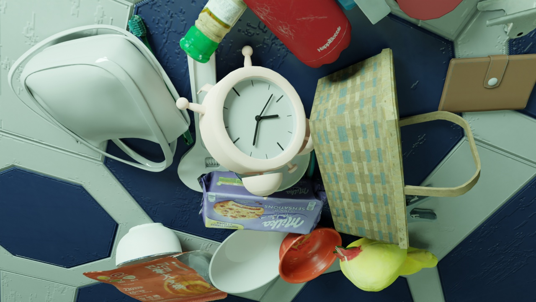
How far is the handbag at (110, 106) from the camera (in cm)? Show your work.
Edges: (16, 60), (172, 163)
Real size ≈ 26.0 cm
Size in the image = √((172 − 16)² + (163 − 60)²) = 187 px
Focal length ≈ 380 px
Distance from the camera = focal length × real size / size in the image = 380 × 26.0 / 187 = 52.8 cm
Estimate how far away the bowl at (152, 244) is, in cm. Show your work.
Edges: (115, 254), (179, 240)
Real size ≈ 11.8 cm
Size in the image = √((179 − 115)² + (254 − 240)²) = 66 px
Distance from the camera = focal length × real size / size in the image = 380 × 11.8 / 66 = 67.9 cm
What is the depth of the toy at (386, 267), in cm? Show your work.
Edges: (336, 246), (436, 265)
Real size ≈ 18.7 cm
Size in the image = √((436 − 336)² + (265 − 246)²) = 102 px
Distance from the camera = focal length × real size / size in the image = 380 × 18.7 / 102 = 69.7 cm
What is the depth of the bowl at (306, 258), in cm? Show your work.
Edges: (280, 245), (341, 245)
Real size ≈ 11.1 cm
Size in the image = 341 − 280 = 61 px
Distance from the camera = focal length × real size / size in the image = 380 × 11.1 / 61 = 69.1 cm
